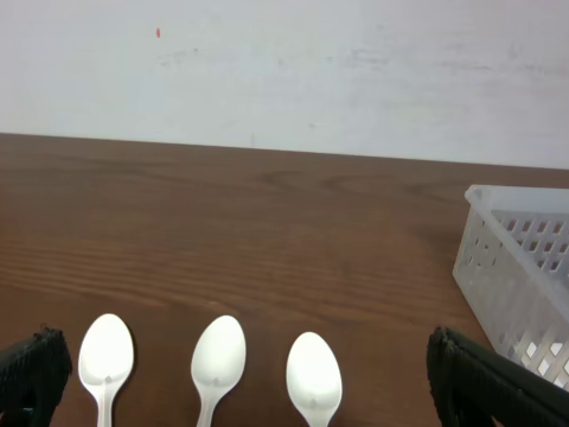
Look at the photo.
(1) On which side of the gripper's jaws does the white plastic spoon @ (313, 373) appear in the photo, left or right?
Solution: right
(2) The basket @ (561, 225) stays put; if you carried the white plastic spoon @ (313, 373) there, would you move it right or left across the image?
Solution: right
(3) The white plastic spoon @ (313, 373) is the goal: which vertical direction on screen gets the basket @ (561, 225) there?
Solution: down
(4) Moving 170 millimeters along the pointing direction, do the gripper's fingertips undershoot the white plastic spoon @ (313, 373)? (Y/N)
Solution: N.
